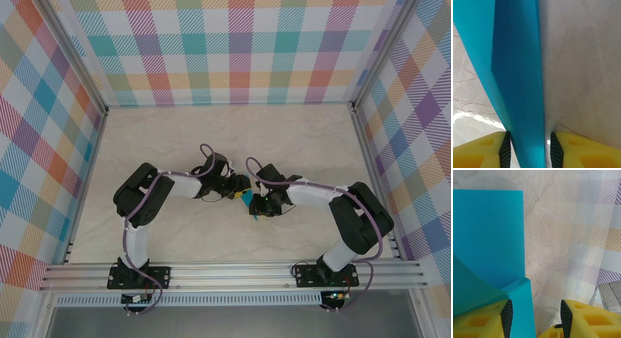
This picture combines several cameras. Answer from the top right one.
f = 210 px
### Is the gap between the fingertips and the thin teal-blue square paper sheet at (517,69) smaller than 90 millimetres? (yes/no)
yes

